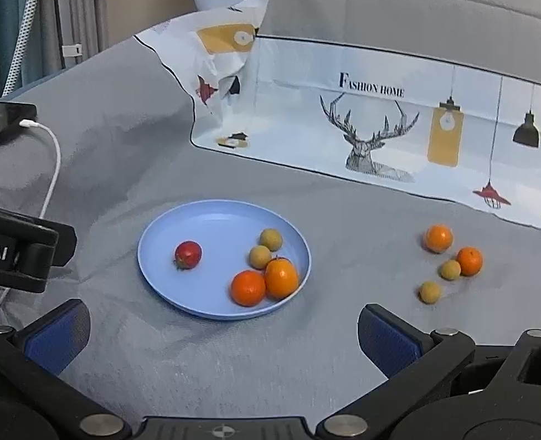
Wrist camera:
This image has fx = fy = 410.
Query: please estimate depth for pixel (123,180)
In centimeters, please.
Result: ~52.9 centimeters.
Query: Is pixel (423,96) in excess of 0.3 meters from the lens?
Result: Yes.
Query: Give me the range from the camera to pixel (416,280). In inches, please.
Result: ~19.1 inches.
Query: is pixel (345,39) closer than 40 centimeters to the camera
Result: No.
